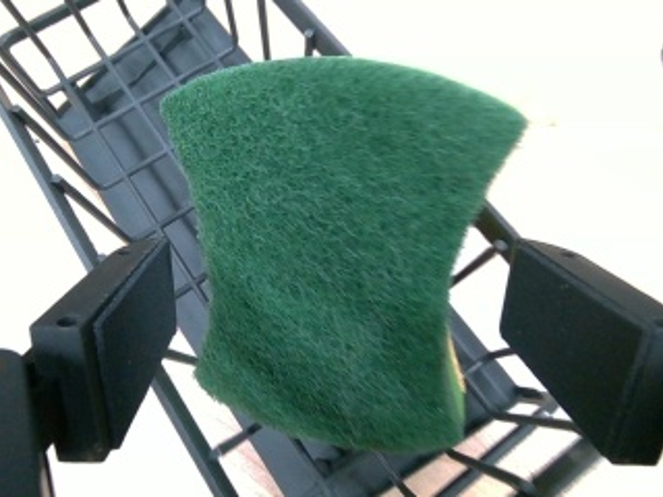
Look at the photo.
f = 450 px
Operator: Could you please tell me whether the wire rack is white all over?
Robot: No, the rack is black.
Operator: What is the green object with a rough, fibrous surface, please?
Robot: A scouring sponge.
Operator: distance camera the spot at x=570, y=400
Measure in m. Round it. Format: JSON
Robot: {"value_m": 0.08}
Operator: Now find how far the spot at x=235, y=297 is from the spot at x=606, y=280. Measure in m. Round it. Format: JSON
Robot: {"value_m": 0.08}
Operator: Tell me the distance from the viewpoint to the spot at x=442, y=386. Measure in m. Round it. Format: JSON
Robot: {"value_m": 0.11}
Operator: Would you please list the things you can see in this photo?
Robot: A green sponge, a dark wire rack or basket, and two black gripper fingers are in view.
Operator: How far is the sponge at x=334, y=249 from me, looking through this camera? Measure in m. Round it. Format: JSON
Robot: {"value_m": 0.10}
